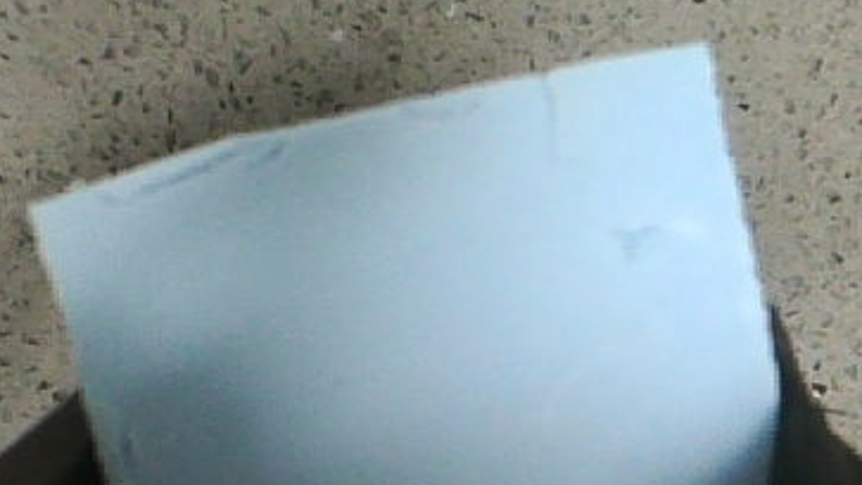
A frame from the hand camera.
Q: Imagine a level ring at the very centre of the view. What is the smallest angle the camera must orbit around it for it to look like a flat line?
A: 81°.
